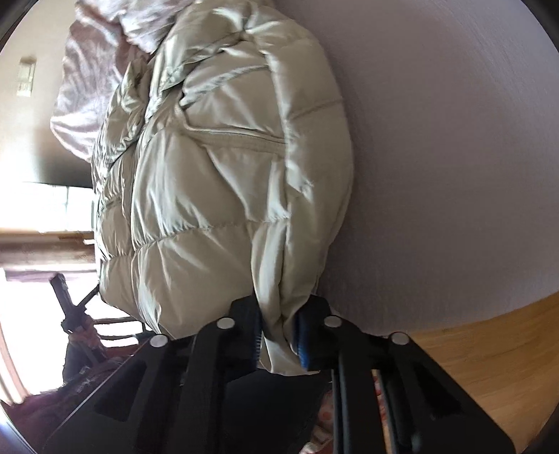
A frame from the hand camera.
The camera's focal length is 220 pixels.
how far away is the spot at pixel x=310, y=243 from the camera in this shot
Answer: ~9.1 centimetres
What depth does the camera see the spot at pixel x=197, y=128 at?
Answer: ~12.5 centimetres
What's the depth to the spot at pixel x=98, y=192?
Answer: ~34.9 centimetres
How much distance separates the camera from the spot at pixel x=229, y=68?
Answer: ~11.7 centimetres
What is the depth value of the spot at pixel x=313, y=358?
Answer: ~6.7 centimetres
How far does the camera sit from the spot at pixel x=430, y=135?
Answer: ~8.6 centimetres
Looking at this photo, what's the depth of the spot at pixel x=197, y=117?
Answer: ~12.7 centimetres
